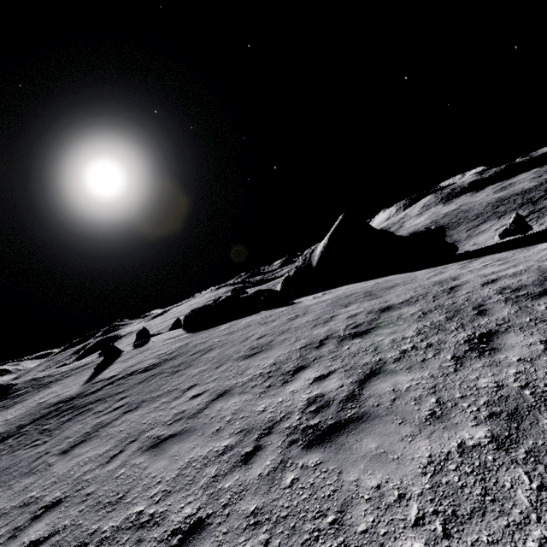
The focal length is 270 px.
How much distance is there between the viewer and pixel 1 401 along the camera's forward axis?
2286cm

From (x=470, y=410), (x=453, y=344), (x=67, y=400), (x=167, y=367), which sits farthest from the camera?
(x=67, y=400)

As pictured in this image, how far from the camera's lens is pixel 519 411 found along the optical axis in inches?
131

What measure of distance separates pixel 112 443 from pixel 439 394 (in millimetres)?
7961

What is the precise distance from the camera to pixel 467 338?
5.42 m

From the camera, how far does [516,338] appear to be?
4.82 metres

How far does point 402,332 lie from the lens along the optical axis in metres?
6.97

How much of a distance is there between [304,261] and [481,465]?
1013 inches

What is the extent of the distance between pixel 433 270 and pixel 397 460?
12.9m

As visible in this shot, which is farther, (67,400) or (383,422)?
(67,400)

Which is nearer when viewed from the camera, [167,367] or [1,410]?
[167,367]

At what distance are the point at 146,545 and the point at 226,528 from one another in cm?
122

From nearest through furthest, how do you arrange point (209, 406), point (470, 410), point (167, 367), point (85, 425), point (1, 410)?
1. point (470, 410)
2. point (209, 406)
3. point (85, 425)
4. point (167, 367)
5. point (1, 410)

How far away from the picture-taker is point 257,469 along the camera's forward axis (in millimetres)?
4168

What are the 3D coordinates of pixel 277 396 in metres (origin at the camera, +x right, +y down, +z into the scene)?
(0.09, 2.78, 6.20)

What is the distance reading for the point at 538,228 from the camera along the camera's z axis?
3319cm

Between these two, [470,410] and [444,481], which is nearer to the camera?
[444,481]

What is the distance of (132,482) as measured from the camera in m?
5.16

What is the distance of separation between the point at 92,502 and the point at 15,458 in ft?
23.1

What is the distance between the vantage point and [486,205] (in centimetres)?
5744

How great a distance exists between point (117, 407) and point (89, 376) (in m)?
11.4

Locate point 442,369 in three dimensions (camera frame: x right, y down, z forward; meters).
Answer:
(2.94, 1.68, 4.77)

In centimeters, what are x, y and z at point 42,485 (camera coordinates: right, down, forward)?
(-551, 506, 652)
